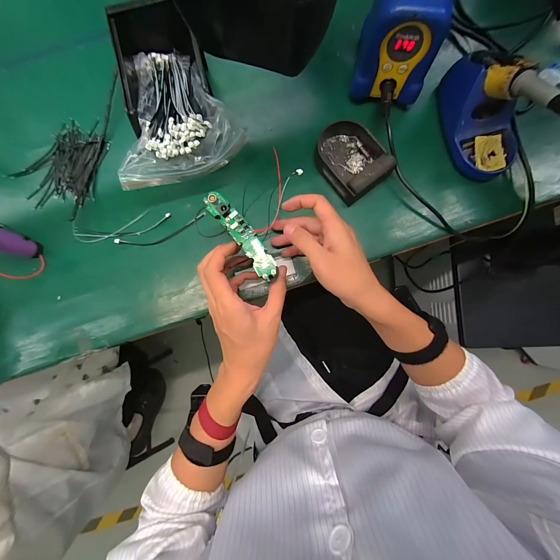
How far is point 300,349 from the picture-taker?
48.1 cm

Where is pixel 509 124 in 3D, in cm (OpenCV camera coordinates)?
(31.9, -21.6, 36.3)

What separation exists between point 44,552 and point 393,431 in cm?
71.6

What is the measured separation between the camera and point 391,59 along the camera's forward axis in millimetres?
324

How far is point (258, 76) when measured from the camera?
0.410 meters

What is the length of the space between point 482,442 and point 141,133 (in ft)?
1.720

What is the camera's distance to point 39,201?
393 mm

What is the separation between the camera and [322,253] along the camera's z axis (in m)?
0.272

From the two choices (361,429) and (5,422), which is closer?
(361,429)

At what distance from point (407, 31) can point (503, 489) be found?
473mm

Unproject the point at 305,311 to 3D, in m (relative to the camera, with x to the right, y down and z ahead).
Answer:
(0.052, 0.063, 0.525)

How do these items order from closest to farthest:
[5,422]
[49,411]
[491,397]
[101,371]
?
[491,397]
[5,422]
[49,411]
[101,371]

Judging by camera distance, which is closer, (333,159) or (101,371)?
(333,159)

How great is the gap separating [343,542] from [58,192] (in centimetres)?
53.6

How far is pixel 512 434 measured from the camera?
0.263 metres

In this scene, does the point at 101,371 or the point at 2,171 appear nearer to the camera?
the point at 2,171

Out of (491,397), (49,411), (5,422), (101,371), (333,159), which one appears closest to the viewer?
(491,397)

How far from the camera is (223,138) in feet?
1.064

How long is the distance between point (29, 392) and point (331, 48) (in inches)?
31.65

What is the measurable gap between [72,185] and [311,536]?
0.514 meters

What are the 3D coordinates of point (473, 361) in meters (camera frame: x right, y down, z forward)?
(0.236, 0.099, 0.319)

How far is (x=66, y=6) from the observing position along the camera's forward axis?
0.434m

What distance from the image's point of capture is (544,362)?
1017 millimetres
